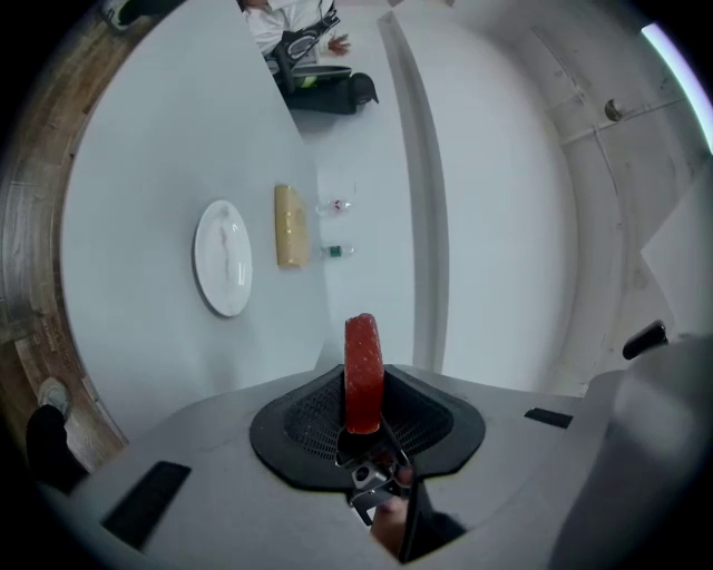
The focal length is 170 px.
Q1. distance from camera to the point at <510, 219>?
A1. Approximately 0.840 meters

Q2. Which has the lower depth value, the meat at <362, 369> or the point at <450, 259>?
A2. The meat at <362, 369>

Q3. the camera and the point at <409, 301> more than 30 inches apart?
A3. Yes

